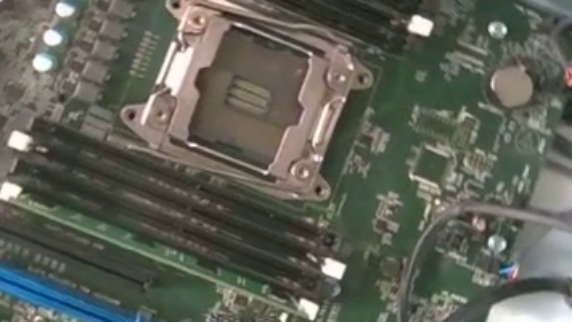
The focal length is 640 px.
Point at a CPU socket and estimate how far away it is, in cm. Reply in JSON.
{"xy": [253, 87], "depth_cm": 29.5}
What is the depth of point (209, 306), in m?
0.292
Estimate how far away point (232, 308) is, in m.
0.293
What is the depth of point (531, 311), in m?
0.315
